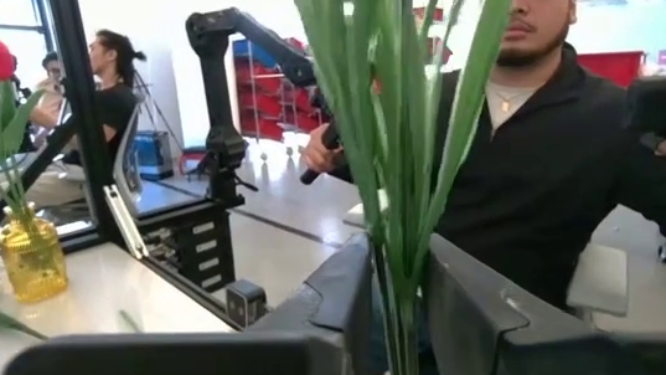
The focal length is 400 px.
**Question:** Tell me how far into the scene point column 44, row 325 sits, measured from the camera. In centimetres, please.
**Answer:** Roughly 52.5 cm from the viewpoint.

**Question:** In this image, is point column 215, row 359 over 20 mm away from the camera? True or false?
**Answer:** True.

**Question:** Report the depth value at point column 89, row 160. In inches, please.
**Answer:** Its depth is about 27.8 in.

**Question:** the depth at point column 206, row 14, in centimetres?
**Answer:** It's roughly 71.3 cm from the lens.

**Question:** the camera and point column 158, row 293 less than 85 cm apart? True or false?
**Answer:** True.

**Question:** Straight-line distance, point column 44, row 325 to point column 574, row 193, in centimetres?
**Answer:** Around 75.7 cm.

